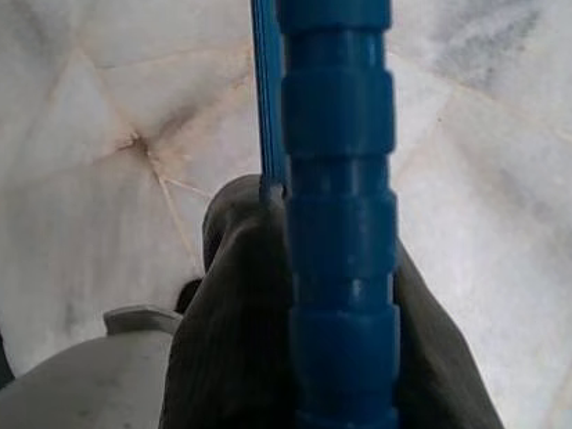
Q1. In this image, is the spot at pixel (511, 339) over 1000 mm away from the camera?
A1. No.

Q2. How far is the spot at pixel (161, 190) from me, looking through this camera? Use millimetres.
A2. ~601 mm.

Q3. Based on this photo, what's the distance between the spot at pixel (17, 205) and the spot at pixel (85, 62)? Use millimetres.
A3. ~175 mm.

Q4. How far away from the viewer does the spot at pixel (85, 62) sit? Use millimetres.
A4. ~598 mm.

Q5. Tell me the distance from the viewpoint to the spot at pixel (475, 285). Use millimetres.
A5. ~637 mm.

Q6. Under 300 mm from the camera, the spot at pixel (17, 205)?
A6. No.

